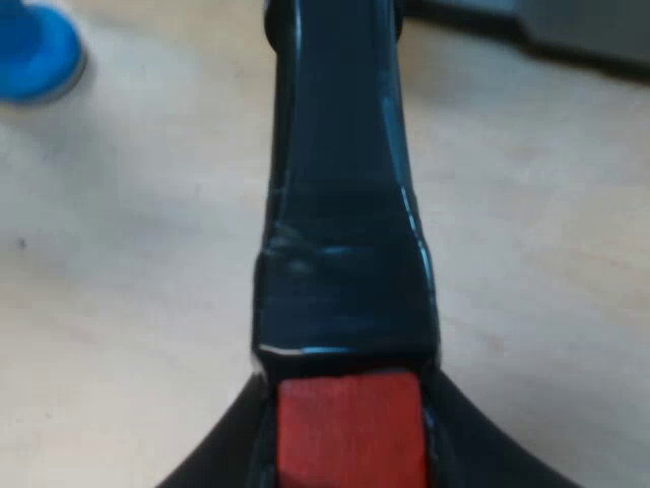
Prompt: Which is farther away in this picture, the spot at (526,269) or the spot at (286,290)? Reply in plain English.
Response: The spot at (526,269) is more distant.

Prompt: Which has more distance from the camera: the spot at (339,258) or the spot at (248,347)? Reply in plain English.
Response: The spot at (248,347) is the farther one.

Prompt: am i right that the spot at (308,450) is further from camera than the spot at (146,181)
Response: no

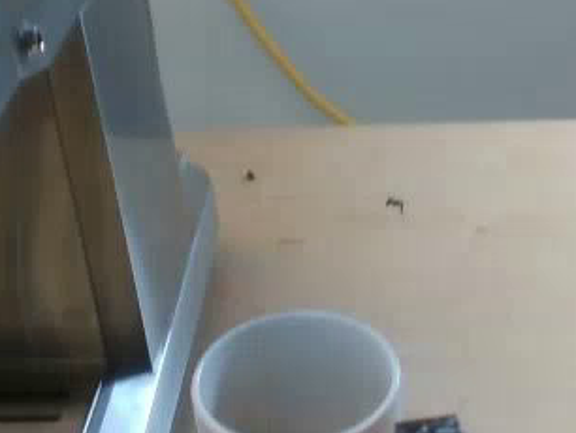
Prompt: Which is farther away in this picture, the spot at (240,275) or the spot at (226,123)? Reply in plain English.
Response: The spot at (226,123) is more distant.

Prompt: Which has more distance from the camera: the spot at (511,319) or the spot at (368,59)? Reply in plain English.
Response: The spot at (368,59) is the farther one.

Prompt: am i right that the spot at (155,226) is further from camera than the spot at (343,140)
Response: no

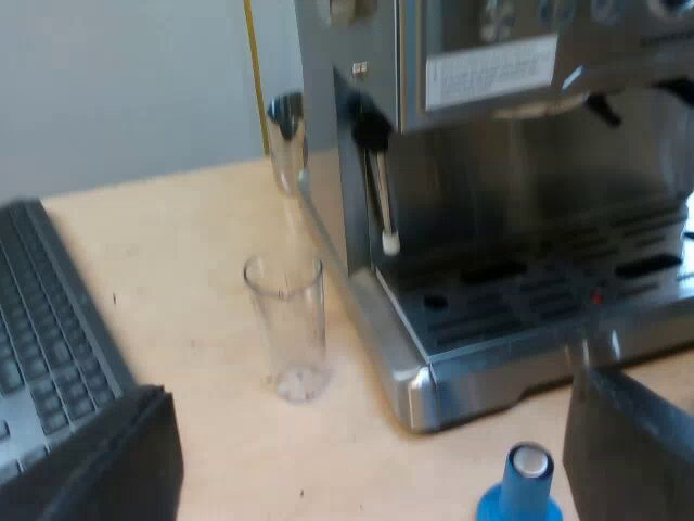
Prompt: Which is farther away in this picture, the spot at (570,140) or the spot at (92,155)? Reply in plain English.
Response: The spot at (92,155) is more distant.

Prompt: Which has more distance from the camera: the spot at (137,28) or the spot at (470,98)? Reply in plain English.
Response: The spot at (137,28) is the farther one.

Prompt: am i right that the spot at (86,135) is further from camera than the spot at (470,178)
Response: yes

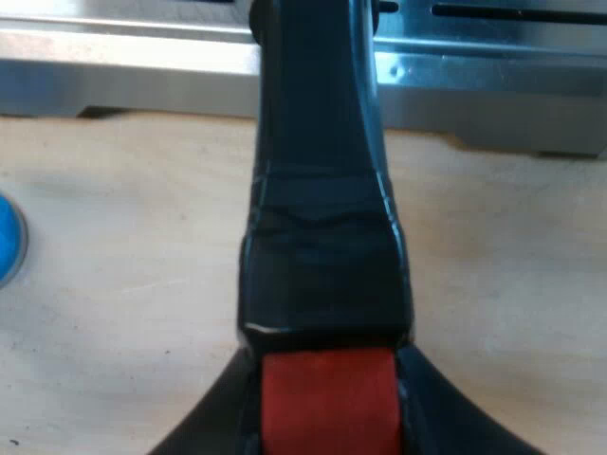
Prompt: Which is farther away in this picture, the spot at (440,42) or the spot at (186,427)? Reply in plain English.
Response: The spot at (440,42) is more distant.

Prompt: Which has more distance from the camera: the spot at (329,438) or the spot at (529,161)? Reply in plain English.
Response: The spot at (529,161) is the farther one.

